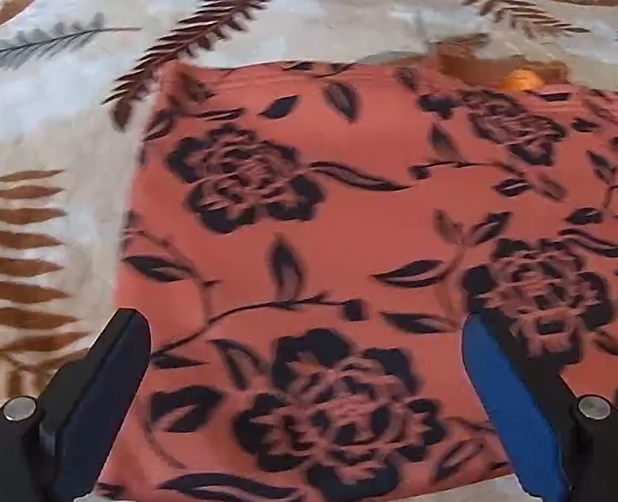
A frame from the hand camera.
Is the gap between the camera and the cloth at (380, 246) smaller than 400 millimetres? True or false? True.
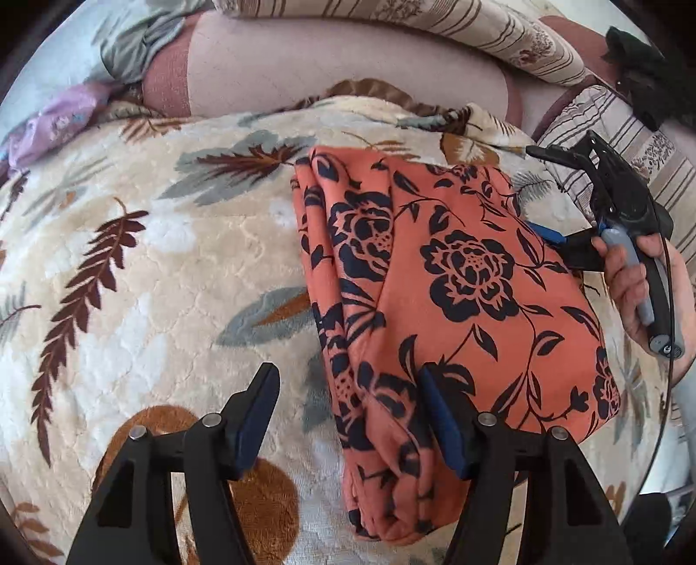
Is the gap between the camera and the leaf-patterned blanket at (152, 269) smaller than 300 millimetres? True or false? True.
